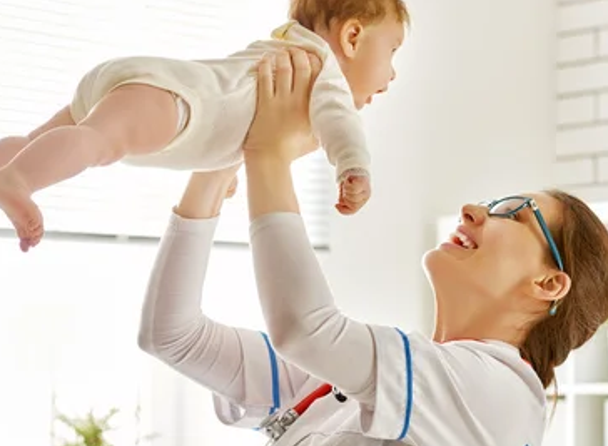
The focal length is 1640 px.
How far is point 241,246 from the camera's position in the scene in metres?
3.68

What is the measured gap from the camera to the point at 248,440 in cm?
378

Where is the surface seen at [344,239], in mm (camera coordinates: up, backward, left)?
(-39, -3865, -96)

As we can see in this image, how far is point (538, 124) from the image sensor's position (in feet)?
14.3

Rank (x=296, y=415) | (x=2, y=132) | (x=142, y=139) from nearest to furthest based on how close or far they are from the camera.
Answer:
1. (x=142, y=139)
2. (x=296, y=415)
3. (x=2, y=132)

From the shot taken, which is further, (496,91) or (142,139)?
(496,91)

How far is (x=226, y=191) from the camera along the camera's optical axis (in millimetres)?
2210

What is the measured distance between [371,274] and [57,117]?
77.3 inches

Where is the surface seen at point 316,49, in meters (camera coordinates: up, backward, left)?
(0.22, -2.10, -0.02)

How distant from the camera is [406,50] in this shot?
13.4 ft

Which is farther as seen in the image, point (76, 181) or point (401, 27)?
point (76, 181)

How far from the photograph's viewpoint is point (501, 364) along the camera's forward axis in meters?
2.03

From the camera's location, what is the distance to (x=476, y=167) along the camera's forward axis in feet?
13.8

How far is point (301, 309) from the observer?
6.06 ft

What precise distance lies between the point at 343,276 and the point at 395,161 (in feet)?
1.11

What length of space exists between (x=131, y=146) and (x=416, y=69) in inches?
90.3

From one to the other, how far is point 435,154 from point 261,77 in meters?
2.13

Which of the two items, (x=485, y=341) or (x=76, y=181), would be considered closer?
(x=485, y=341)

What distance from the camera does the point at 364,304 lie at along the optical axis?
152 inches

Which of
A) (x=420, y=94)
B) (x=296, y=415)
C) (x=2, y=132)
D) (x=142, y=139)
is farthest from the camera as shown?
(x=420, y=94)

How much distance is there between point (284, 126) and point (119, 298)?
76.4 inches

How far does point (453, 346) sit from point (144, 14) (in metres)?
1.77

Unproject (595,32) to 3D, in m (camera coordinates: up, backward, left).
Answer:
(0.51, -4.37, -0.78)
